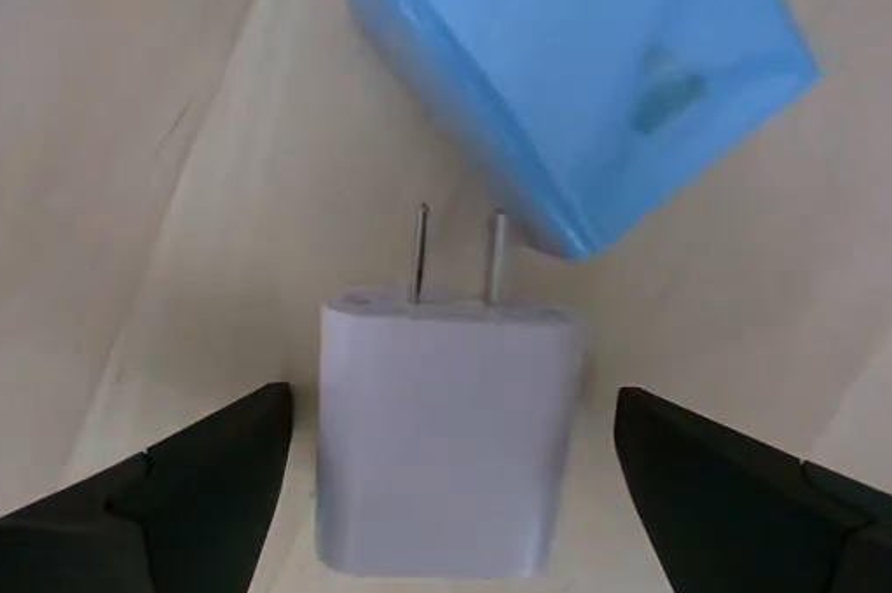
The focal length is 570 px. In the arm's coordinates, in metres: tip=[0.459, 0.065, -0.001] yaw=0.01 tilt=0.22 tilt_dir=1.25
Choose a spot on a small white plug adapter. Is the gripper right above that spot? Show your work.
Small white plug adapter: pixel (444, 435)
Spot straight below the gripper: (449, 409)
Offset right in the picture ≈ -0.004 m
Offset up in the picture ≈ 0.002 m
Picture right, in the arm's axes = (cos(yaw), sin(yaw)) = (cos(0.01), sin(0.01)) = (1.000, 0.010)
Picture up, in the arm's axes = (-sin(yaw), cos(yaw)) = (-0.010, 1.000)
Move = offset right × picture right + offset up × picture up = -0.004 × (1.000, 0.010) + 0.002 × (-0.010, 1.000) = (-0.004, 0.002) m
New position = tip + move = (0.459, 0.065) + (-0.004, 0.002) = (0.455, 0.067) m
Distance to move = √((-0.004)² + 0.002²) = 0.004 m
Lined up (within 0.02 m)? 0.004 < 0.02, so yes
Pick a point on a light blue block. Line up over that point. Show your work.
Light blue block: pixel (585, 96)
Spot straight below the gripper: (449, 409)
Offset right in the picture ≈ 0.014 m
Offset up in the picture ≈ 0.053 m
Picture right, in the arm's axes = (cos(yaw), sin(yaw)) = (cos(0.01), sin(0.01)) = (1.000, 0.010)
Picture up, in the arm's axes = (-sin(yaw), cos(yaw)) = (-0.010, 1.000)
Move = offset right × picture right + offset up × picture up = 0.014 × (1.000, 0.010) + 0.053 × (-0.010, 1.000) = (0.013, 0.053) m
New position = tip + move = (0.459, 0.065) + (0.013, 0.053) = (0.472, 0.118) m
Distance to move = √(0.013² + 0.053²) = 0.055 m
Already lined up (within 0.02 m)? 0.055 ≥ 0.02, so no
